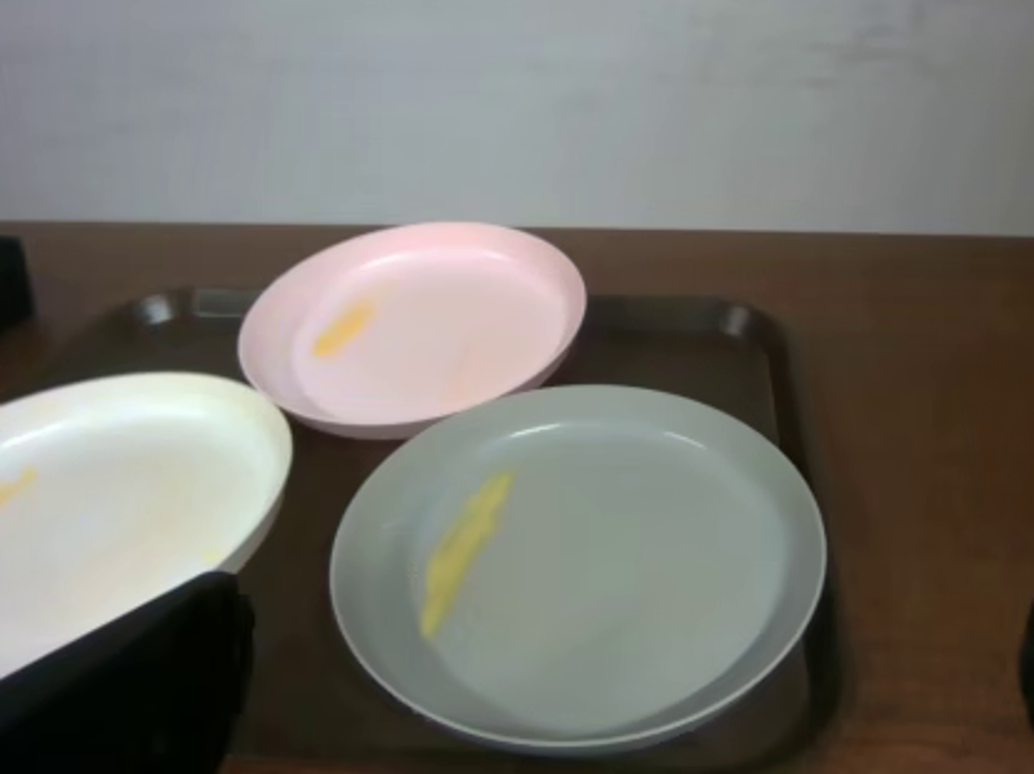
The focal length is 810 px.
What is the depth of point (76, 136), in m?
0.624
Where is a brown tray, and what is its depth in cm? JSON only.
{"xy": [693, 348], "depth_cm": 47.1}
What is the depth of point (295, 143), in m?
0.617
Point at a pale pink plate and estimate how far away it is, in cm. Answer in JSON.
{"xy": [420, 323], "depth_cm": 47.5}
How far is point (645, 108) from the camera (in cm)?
58.8
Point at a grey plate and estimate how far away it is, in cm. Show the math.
Position in the image: (635, 600)
Opposite edges: (330, 570), (822, 570)
Apparent size = 822 - 330 = 492 px
Physical size: about 18.6 cm
Distance from the camera = focal length * physical size / apparent size = 810 * 18.6 / 492 = 30.6 cm
